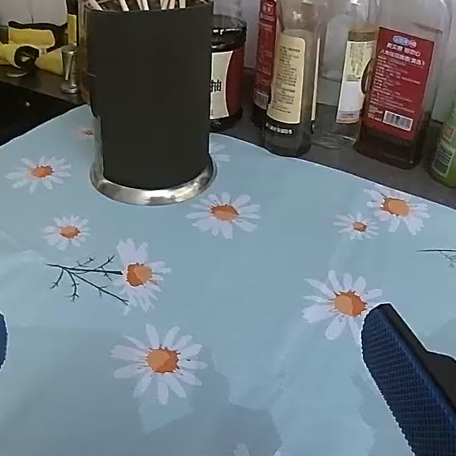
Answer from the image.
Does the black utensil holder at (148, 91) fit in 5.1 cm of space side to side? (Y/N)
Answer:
N
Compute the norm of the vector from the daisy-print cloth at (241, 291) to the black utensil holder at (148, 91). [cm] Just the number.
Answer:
16.4
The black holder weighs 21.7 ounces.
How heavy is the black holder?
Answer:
The black holder weighs 21.7 ounces.
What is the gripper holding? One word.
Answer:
Nothing
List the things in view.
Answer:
A daisy-print covering, a black holder with sticks in it, several bottles, a yellow and black object, and gripper fingers.
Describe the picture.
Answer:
A gripper is open above a light blue surface printed with daisies, with a black cylindrical holder and several bottles at the back.
